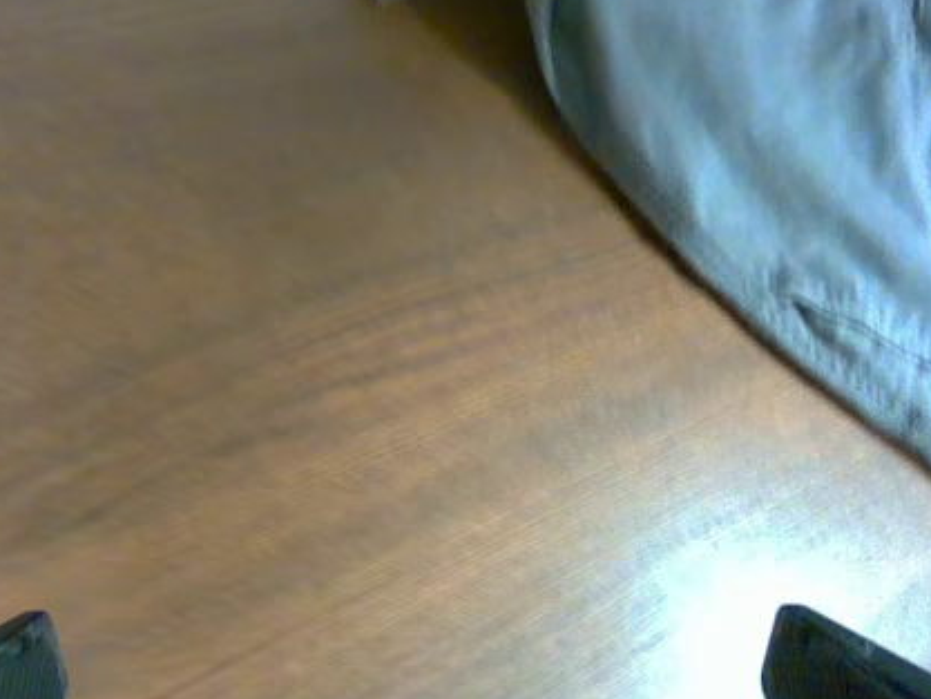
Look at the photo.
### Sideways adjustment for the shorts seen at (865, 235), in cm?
right: 23.8 cm

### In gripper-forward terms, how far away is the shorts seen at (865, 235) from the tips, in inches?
12.4 in

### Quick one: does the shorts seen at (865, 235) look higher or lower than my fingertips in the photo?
higher

